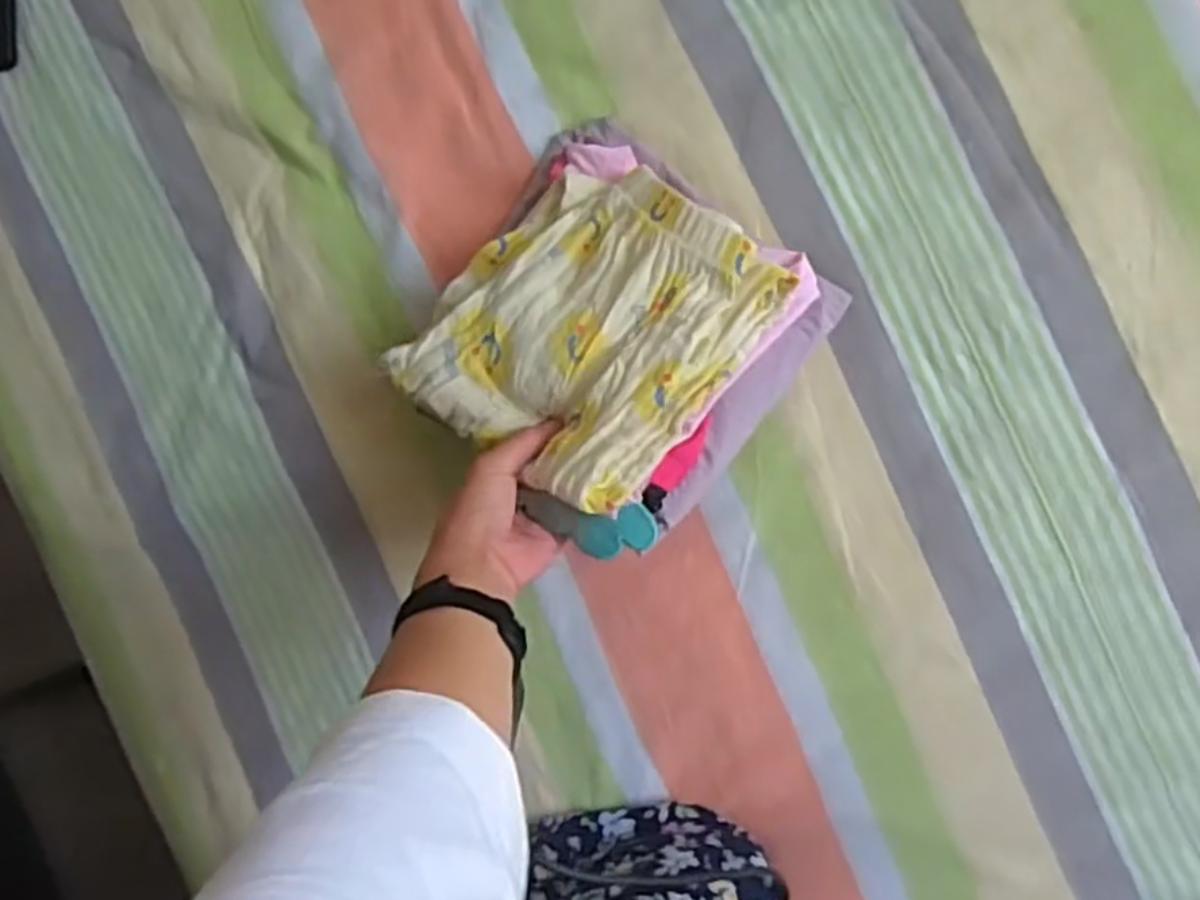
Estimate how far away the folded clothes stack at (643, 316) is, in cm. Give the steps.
Opposite edges: (740, 227), (521, 508)
True span ≈ 24.5 cm
Span in pixels = √((740 − 521)² + (508 − 227)²) = 356 px
Focal length ≈ 950 px
Distance = focal length × true span / span in pixels = 950 × 24.5 / 356 = 65.4 cm
